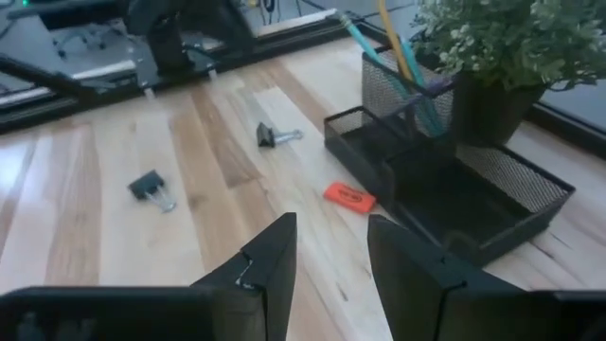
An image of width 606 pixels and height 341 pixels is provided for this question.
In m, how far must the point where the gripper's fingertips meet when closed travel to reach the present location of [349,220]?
0.185

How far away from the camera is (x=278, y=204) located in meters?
0.311

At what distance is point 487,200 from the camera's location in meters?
0.290

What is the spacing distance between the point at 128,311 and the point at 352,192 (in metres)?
0.278

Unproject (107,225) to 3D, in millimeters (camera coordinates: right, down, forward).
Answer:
(-200, 55, 310)

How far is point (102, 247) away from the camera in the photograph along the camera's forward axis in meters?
0.290

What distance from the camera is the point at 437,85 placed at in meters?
0.274

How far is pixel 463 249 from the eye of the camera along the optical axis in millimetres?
214

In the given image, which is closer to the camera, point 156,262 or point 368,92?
point 156,262

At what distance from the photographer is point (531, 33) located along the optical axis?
0.745 ft

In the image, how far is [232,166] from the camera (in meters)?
0.360

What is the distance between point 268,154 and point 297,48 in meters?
0.306

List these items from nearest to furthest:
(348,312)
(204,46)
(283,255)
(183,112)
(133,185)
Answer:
1. (283,255)
2. (348,312)
3. (133,185)
4. (183,112)
5. (204,46)

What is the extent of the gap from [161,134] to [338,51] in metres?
0.344

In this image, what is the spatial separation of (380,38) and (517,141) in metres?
0.333

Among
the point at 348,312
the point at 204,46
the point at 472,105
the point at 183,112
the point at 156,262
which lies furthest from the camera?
the point at 204,46

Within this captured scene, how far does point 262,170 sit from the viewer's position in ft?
1.152

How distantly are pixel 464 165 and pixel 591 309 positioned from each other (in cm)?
30.8

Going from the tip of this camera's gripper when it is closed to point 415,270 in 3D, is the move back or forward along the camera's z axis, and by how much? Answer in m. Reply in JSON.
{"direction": "back", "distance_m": 0.039}

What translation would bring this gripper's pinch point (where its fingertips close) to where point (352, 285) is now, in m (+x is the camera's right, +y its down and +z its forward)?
(0.028, 0.071, 0.134)

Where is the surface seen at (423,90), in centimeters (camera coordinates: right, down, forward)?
(10.6, -7.2, 27.1)

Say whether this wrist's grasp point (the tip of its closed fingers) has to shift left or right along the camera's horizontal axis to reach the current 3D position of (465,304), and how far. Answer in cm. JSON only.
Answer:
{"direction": "right", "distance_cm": 1.7}

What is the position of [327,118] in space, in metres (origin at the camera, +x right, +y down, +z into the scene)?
(0.026, -0.060, 0.347)

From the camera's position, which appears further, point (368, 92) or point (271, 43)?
point (271, 43)

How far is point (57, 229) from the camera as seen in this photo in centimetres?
31.1

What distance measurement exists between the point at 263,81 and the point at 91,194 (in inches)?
11.58

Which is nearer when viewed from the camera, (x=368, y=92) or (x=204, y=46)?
(x=368, y=92)
